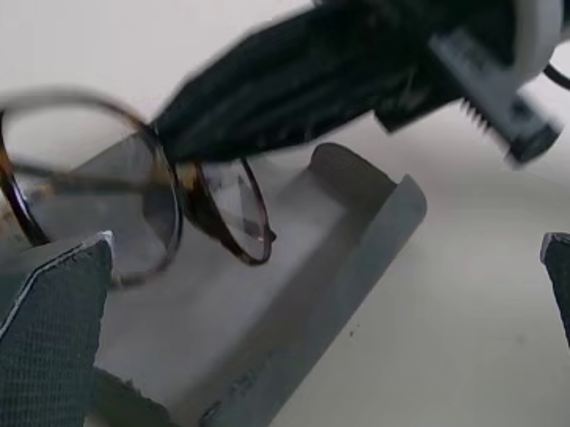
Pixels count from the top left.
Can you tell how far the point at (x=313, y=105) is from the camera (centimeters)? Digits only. 17.3
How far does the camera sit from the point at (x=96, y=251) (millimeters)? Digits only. 96
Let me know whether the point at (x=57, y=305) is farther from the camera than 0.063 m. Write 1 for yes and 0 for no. 1
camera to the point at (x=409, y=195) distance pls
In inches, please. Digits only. 10.2
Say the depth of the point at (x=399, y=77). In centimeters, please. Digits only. 18.0
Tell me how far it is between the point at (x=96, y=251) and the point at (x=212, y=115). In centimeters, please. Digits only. 8.2
